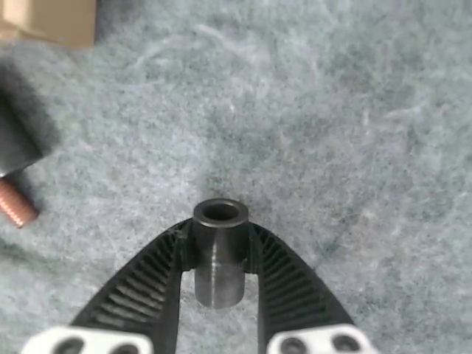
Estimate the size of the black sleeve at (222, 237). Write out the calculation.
Actual size ~ 3.9 cm
Edges: (222, 198), (222, 308)
Size in the image = 308 - 198 = 110 px
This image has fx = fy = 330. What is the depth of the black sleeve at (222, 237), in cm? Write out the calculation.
Distance = focal length * actual size / size in the image = 330 * 3.9 / 110 = 11.7 cm
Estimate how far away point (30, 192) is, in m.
0.13
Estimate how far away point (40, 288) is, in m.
0.14
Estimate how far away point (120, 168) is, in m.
0.13
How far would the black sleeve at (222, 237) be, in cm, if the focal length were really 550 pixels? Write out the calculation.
Distance = focal length * actual size / size in the image = 550 * 3.9 / 110 = 19.5 cm
